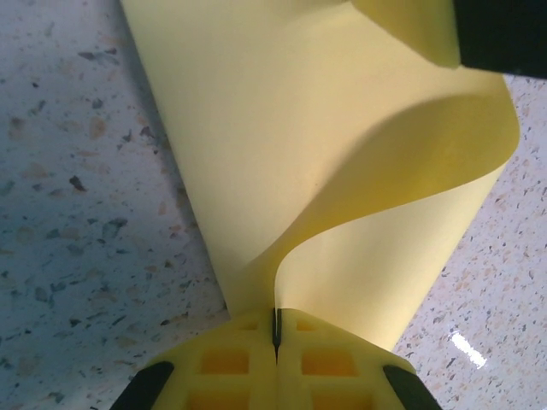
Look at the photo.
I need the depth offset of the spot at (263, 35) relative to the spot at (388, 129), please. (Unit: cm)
-2.1
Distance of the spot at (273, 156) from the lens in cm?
8.4
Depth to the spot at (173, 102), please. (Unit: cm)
7.1
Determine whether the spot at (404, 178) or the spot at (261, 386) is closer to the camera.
spot at (261, 386)
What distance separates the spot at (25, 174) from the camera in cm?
6.5
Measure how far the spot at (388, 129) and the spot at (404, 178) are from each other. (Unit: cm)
1.7
